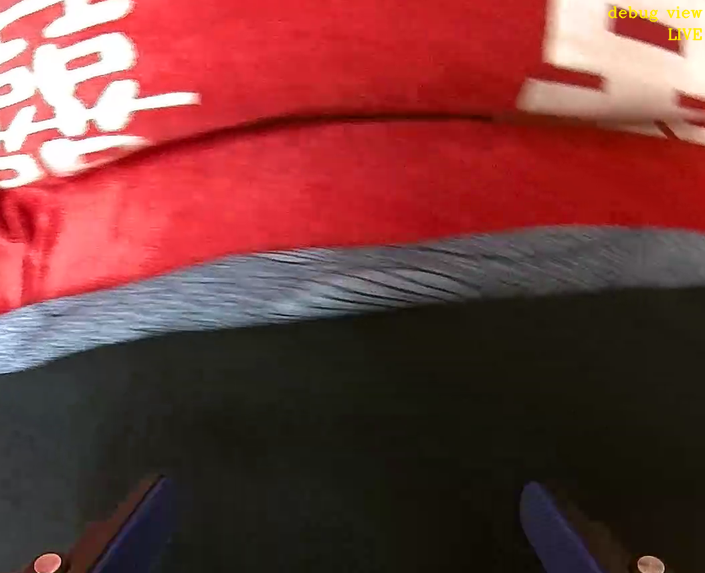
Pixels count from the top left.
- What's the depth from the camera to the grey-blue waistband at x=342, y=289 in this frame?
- ~15.9 centimeters
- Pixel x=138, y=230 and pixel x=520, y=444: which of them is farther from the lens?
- Pixel x=138, y=230
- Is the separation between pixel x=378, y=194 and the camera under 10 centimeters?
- No
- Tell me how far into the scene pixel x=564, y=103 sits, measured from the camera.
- ~20.2 centimeters
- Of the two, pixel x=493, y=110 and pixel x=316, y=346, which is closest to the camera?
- Pixel x=316, y=346
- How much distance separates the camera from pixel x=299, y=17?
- ~15.8 centimeters
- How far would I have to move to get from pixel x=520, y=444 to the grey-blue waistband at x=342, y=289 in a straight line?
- ~8.9 centimeters
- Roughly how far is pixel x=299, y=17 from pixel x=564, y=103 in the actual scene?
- ~15.1 centimeters
